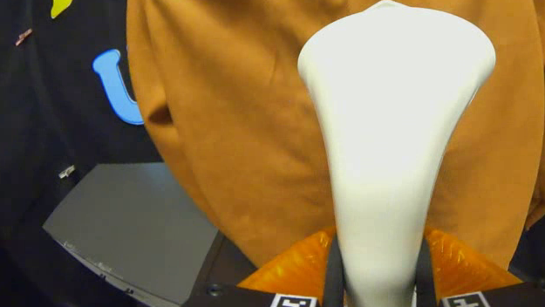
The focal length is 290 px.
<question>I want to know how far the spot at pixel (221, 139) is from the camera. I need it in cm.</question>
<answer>27.6 cm</answer>
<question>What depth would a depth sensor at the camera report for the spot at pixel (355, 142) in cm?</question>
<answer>10.4 cm</answer>
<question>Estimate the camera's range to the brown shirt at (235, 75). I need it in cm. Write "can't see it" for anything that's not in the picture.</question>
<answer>23.8 cm</answer>
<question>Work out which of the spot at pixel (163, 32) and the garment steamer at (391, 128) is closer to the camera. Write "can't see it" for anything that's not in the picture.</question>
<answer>the garment steamer at (391, 128)</answer>
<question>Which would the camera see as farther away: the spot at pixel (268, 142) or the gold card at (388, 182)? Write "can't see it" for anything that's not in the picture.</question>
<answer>can't see it</answer>
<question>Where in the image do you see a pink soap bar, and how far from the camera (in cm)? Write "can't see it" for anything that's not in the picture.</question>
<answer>can't see it</answer>
